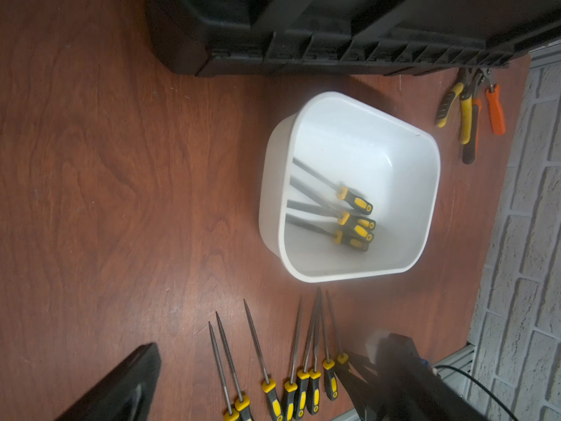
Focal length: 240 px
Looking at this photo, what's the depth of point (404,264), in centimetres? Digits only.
32
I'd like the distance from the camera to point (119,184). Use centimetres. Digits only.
19
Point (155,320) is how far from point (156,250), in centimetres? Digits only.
6
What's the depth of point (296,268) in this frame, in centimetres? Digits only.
23
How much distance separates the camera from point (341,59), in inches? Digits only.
6
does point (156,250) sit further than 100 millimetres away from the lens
yes
